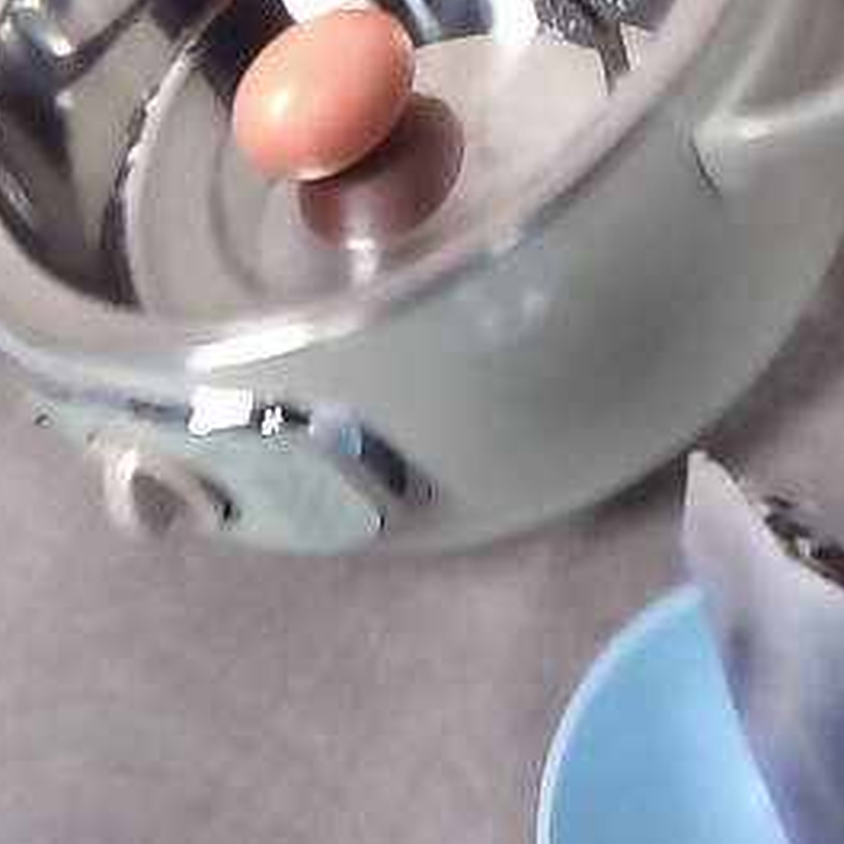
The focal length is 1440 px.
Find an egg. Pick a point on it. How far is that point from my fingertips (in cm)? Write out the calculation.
Where the fingertips would meet: at (209, 523), depth ≈ 13.4 cm
Egg: at (324, 91), depth ≈ 40.4 cm
Forward = object depth - fingertip depth = 40.4 - 13.4 = 27.0 cm
Right of the fingertips ≈ 3.2 cm
Down from the fingertips ≈ -6.9 cm
Distance = √(forward² + right² + down²) = √(27.0² + 3.2² + (-6.9)²) = 28.1 cm
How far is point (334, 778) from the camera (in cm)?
39.2
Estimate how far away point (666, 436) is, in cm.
35.3
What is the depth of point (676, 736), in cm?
32.8
